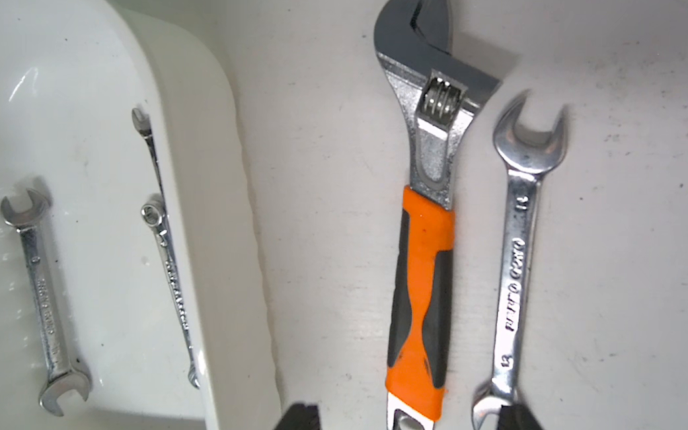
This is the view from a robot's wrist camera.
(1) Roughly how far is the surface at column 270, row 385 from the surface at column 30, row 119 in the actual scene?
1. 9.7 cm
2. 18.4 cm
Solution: 2. 18.4 cm
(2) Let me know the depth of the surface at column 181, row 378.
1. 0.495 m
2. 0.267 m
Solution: 2. 0.267 m
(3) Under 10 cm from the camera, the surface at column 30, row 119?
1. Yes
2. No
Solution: 2. No
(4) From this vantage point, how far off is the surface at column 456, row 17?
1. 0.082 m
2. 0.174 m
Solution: 2. 0.174 m
